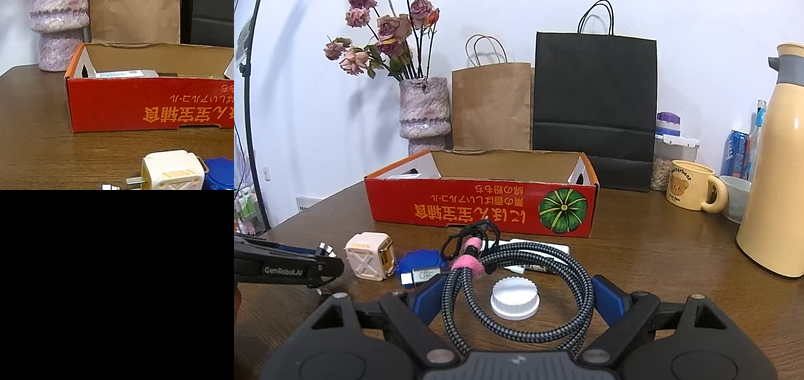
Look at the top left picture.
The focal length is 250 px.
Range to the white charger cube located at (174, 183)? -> 16.9 cm
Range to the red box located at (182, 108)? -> 29.3 cm
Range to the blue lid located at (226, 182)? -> 19.0 cm
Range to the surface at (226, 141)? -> 28.4 cm
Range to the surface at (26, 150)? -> 27.1 cm
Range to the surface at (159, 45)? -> 49.1 cm
